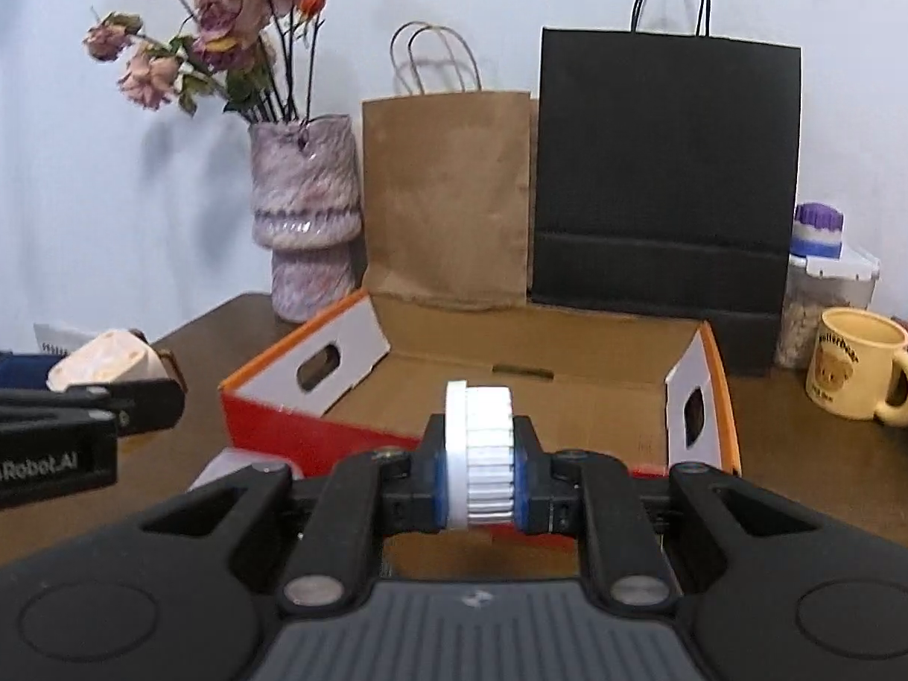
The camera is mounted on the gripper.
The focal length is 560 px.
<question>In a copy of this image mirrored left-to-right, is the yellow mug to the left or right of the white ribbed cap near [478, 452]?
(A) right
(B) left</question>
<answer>B</answer>
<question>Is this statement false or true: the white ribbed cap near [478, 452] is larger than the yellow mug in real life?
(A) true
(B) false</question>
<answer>B</answer>
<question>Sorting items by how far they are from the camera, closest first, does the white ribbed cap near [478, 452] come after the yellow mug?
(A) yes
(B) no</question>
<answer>B</answer>
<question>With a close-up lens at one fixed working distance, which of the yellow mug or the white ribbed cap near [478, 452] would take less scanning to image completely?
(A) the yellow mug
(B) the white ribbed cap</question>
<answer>B</answer>
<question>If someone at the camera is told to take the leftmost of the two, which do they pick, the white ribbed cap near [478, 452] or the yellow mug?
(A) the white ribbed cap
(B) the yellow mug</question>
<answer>A</answer>
